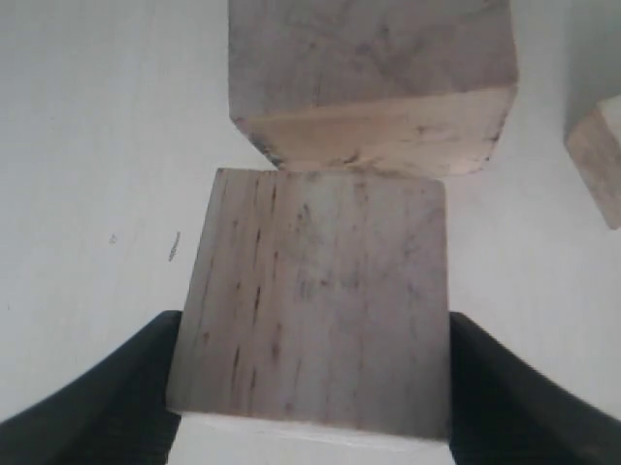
how far away is the surface at (115, 309) from the camera in this shot
Round it.

22 cm.

How far into the scene is the surface at (199, 277), counting from the camera? Round it.

10 cm.

Give me the depth of the surface at (471, 236). Round it.

19 cm.

